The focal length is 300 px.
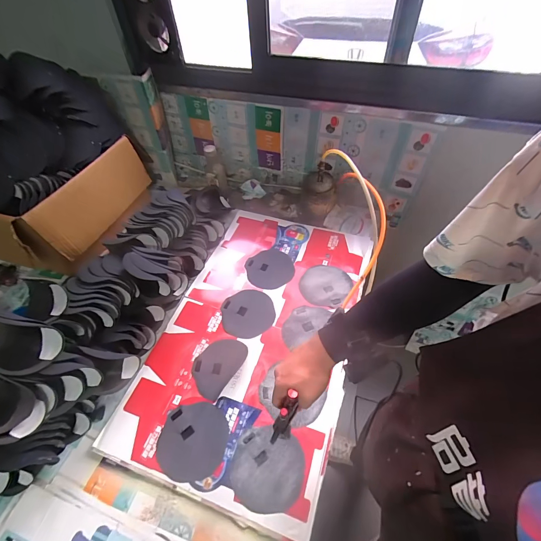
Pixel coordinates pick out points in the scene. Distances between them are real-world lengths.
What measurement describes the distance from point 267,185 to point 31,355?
91.1cm

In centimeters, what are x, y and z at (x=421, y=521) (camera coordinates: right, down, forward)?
(17.1, 28.5, 34.1)

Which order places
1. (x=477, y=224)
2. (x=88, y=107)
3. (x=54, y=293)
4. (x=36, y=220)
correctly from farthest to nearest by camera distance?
(x=88, y=107) > (x=36, y=220) > (x=54, y=293) > (x=477, y=224)

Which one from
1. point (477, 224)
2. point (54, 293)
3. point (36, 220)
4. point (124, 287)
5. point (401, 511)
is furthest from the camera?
point (36, 220)

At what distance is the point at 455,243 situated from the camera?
31.2cm

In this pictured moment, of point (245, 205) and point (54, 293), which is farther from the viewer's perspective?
point (245, 205)

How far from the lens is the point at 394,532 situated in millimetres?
382

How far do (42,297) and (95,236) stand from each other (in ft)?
1.098

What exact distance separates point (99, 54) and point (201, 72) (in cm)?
42.3

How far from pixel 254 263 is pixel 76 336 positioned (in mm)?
504

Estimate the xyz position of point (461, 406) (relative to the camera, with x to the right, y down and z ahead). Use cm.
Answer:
(18.0, 12.8, 28.3)

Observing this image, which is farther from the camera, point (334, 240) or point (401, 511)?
point (334, 240)

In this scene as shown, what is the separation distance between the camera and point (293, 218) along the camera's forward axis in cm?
109.7

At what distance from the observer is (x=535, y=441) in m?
0.225

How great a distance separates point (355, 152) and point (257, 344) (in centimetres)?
70.5

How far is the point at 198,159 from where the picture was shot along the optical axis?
49.81 inches

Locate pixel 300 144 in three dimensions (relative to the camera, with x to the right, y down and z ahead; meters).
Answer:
(0.105, -0.437, 1.044)

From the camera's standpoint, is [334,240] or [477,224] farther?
[334,240]

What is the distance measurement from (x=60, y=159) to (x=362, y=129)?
902 millimetres

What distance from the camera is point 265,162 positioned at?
1.156 meters

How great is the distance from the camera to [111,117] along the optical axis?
1.051m

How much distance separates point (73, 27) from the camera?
3.469 ft

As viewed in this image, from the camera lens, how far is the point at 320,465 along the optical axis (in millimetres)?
608
